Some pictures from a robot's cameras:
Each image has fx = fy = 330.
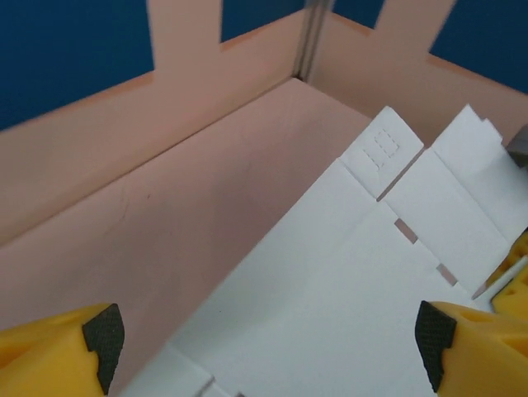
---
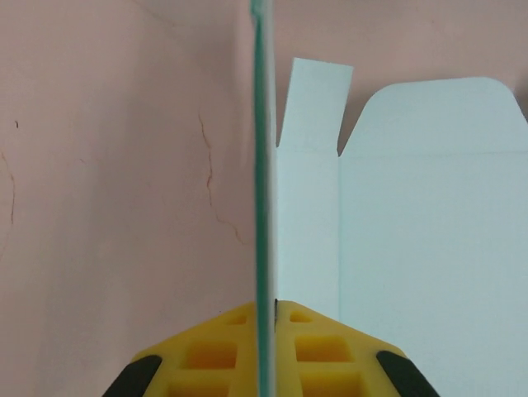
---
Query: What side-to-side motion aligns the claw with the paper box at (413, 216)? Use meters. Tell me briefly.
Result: Probably 0.083 m right.
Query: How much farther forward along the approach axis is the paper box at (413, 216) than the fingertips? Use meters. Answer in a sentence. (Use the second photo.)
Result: That'd be 0.094 m.
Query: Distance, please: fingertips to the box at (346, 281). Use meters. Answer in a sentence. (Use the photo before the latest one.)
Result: Distance is 0.120 m.
